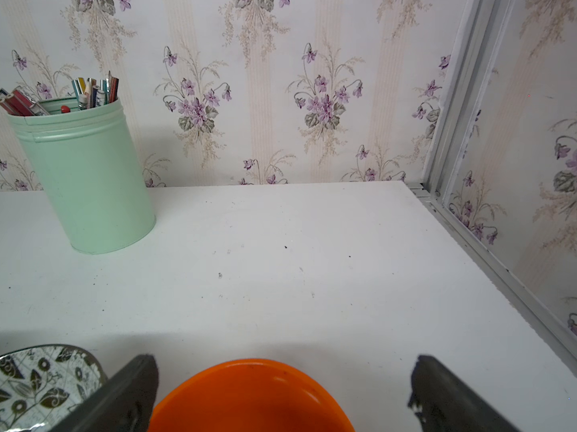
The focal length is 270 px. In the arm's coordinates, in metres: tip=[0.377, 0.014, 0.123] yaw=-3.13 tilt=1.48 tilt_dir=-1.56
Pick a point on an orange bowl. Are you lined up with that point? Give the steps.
Orange bowl: pixel (250, 414)
Where the gripper would land, going straight down: below the image
Offset right in the image ≈ -0.018 m
Offset up in the image ≈ 0.023 m
Image right, in the arm's axes = (cos(yaw), sin(yaw)) = (cos(-3.13), sin(-3.13)) = (-1.000, -0.012)
Image up, in the arm's axes = (-sin(yaw), cos(yaw)) = (0.012, -1.000)
Move = offset right × image right + offset up × image up = -0.018 × (-1.000, -0.012) + 0.023 × (0.012, -1.000) = (0.018, -0.023) m
Target = tip + move = (0.377, 0.014) + (0.018, -0.023) = (0.395, -0.009) m
Distance to move = √(0.018² + (-0.023)²) = 0.029 m
Lined up (within 0.02 m)? 0.029 ≥ 0.02, so no
